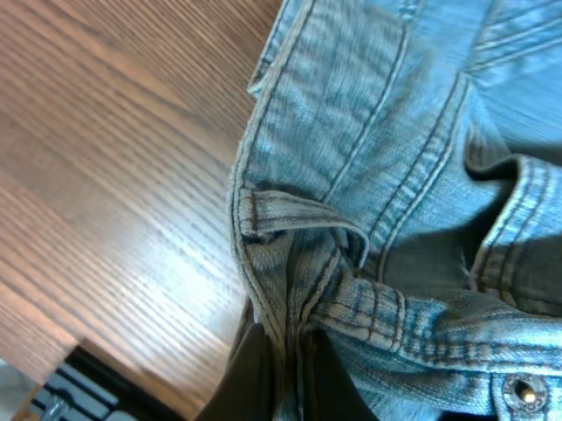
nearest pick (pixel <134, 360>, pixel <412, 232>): pixel <412, 232>
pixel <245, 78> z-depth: 22.3cm
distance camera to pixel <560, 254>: 18.0cm
